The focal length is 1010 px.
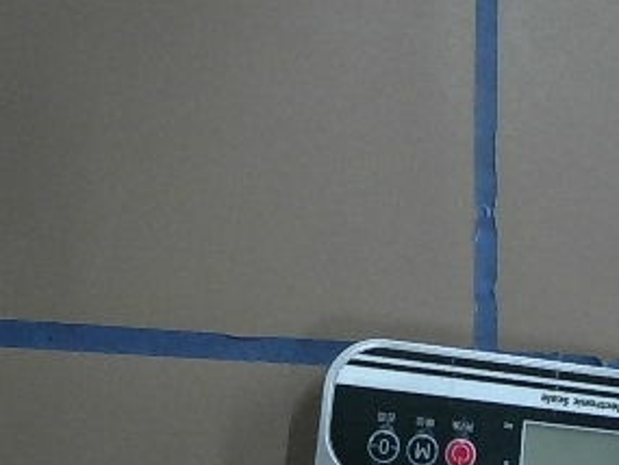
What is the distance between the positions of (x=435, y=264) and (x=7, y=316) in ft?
0.521

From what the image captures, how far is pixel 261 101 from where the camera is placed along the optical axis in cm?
39.9

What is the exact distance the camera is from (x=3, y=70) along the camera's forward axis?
38.4cm

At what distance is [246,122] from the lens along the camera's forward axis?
1.298 feet

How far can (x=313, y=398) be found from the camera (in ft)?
1.242

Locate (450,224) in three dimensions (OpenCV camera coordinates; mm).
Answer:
(56, -3, 402)

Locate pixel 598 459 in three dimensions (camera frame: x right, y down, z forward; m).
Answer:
(0.110, 0.086, 0.372)

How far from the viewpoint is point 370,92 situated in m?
0.407

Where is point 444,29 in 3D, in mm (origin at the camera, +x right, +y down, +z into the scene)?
(56, -84, 418)

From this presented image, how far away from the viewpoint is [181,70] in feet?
1.298

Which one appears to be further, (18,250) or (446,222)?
(446,222)

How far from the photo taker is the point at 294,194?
39.3 centimetres

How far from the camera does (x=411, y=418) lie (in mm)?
365

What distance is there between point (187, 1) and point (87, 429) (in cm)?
16.6

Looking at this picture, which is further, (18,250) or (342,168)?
(342,168)

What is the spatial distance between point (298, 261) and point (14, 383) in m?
0.110

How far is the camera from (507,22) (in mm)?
424

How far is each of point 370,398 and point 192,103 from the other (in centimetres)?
13.1

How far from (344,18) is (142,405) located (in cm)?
17.1
